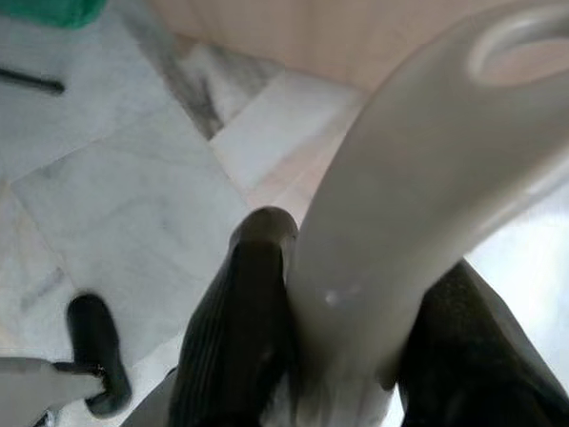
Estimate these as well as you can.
In camera coordinates, the spot at (67, 299) has a depth of 65cm.
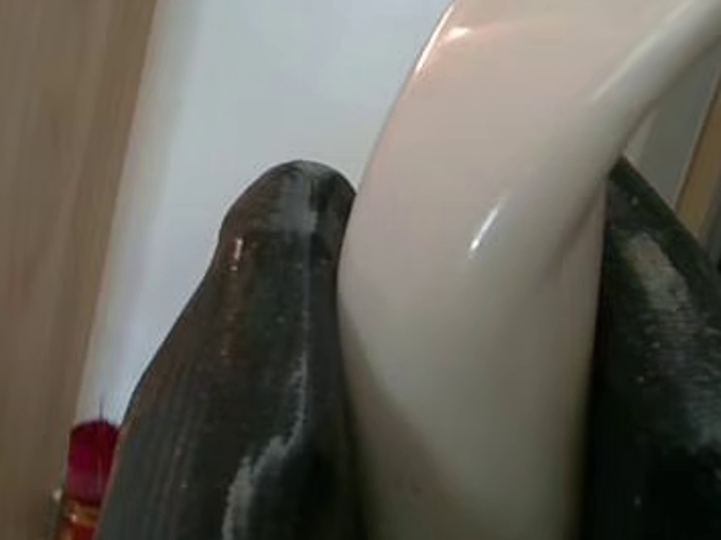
In camera coordinates, the spot at (555, 252) has a depth of 6cm.
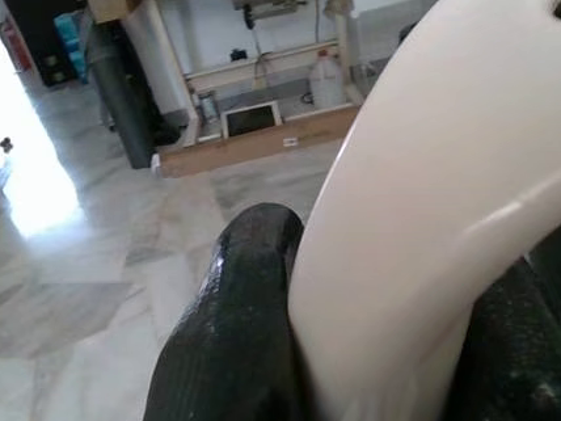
In camera coordinates, the spot at (357, 411) has a depth of 6cm.
